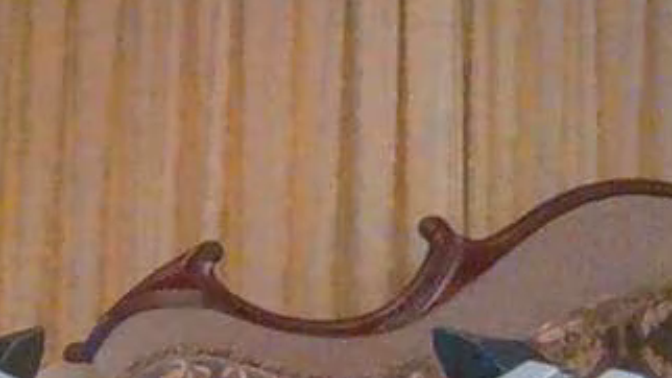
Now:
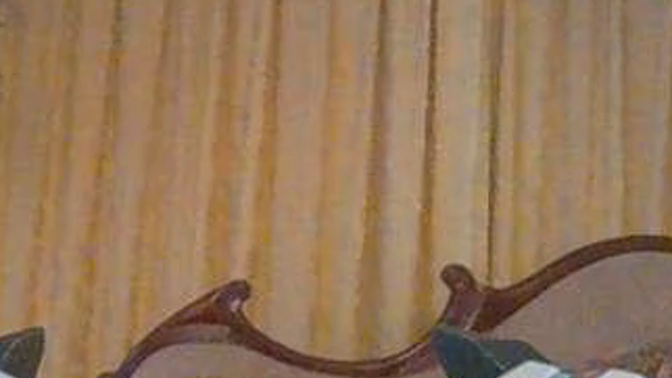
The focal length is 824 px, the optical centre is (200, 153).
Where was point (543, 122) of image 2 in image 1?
[516, 67]
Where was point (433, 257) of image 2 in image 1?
[409, 210]
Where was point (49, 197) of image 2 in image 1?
[8, 162]
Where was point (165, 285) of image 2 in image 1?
[134, 249]
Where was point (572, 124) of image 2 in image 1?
[546, 68]
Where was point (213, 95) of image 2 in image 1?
[177, 49]
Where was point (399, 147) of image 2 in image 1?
[371, 98]
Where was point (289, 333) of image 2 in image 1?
[262, 292]
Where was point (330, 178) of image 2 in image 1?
[301, 132]
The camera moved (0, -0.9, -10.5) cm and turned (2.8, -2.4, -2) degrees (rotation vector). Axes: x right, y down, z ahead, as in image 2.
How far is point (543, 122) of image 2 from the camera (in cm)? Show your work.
In image 1: (516, 67)
Lens distortion: small
Corrected for the turn = (516, 67) rotated by (-2.8, 2.4, 2) degrees = (557, 118)
Parallax in x = 557 - 543 = 14 px
Pixels from centre = 557 - 200 = 357 px
Depth = (focal length · move right - pixels from centre · move ahead) / parallax = (824 · 0 - 357 · (-10.5)) / 14 = (0 - (-3748.5)) / 14 = 3748.5 / 14 = 267.8 cm
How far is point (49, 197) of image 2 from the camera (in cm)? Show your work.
In image 1: (8, 162)
Lens distortion: small
Corrected for the turn = (8, 162) rotated by (-2.8, 2.4, 2) degrees = (43, 196)
Parallax in x = 43 - 49 = -6 px, too small to triangulate
Depth ≈ 269.1 cm
